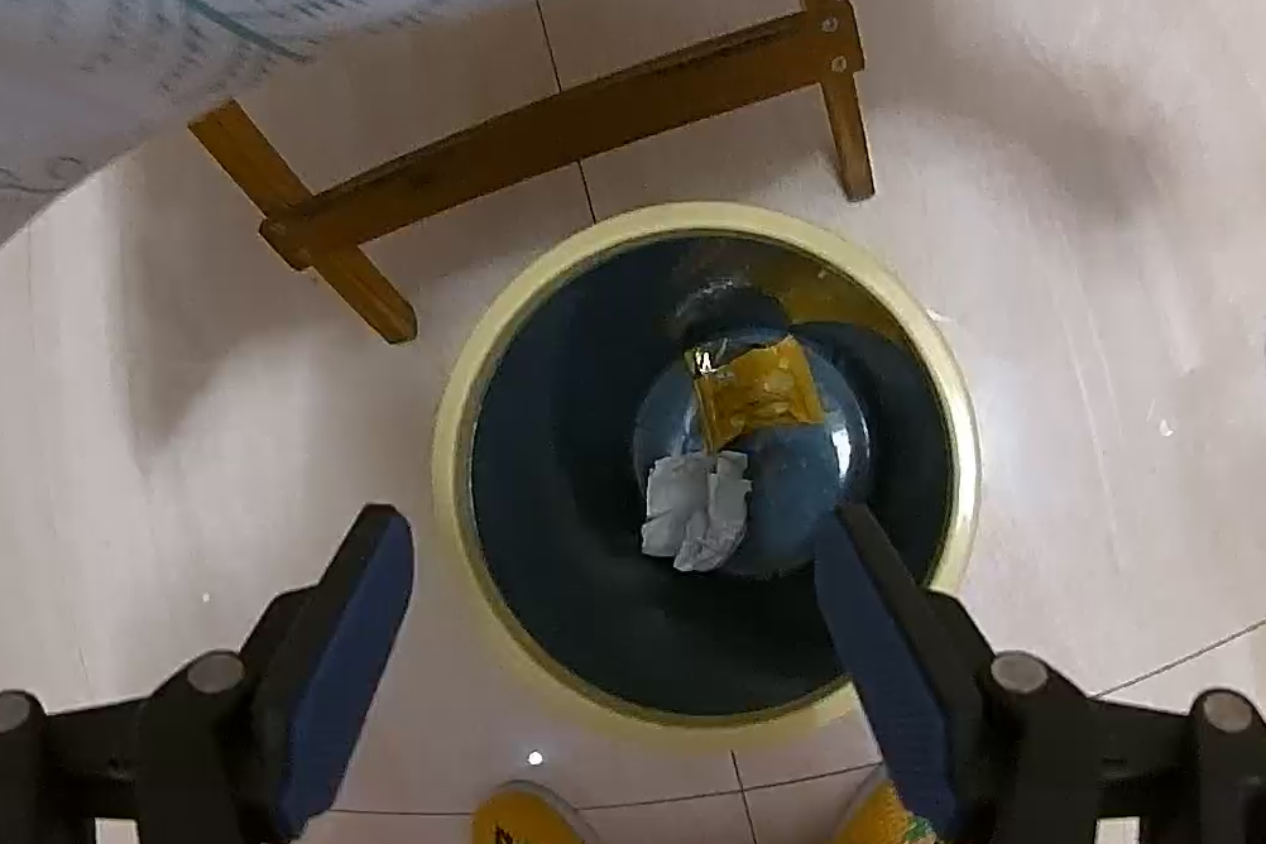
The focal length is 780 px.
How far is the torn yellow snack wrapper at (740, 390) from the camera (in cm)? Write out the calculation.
Actual size ≈ 8.3 cm
Edge pixels: (697, 403), (810, 370)
Size in the image = √((810 - 697)² + (403 - 370)²) = 118 px
Depth = focal length · actual size / size in the image = 780 · 8.3 / 118 = 54.9 cm
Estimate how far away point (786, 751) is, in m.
0.516
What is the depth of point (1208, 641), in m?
0.431
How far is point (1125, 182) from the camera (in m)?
0.494
